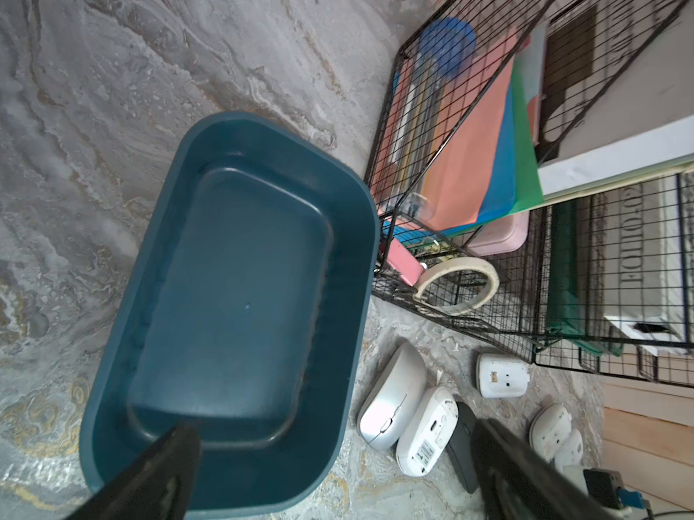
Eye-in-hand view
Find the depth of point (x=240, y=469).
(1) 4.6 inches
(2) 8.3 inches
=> 2
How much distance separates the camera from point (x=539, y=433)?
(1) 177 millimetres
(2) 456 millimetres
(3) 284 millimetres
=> 2
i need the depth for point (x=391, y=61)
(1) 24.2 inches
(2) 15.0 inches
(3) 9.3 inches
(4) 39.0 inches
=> 2
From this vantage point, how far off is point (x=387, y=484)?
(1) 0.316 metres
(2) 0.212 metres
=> 1
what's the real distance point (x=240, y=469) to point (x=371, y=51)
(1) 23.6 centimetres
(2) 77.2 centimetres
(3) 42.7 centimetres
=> 3
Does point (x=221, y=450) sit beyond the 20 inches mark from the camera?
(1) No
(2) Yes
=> 1
